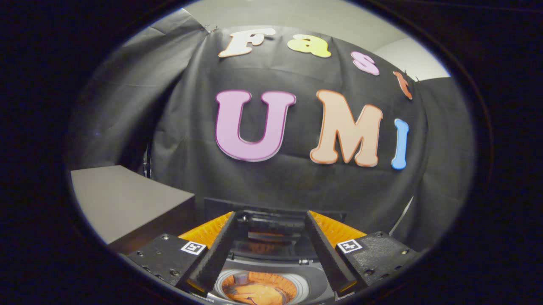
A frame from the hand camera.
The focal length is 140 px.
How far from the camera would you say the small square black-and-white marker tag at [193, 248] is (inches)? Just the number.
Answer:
2.3
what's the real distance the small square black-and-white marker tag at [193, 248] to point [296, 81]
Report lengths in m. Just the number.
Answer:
0.572
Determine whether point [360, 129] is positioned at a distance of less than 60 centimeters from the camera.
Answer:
yep
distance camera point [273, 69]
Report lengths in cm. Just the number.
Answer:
44.4
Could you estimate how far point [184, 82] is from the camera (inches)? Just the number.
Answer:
17.1
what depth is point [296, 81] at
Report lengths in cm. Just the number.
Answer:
44.7
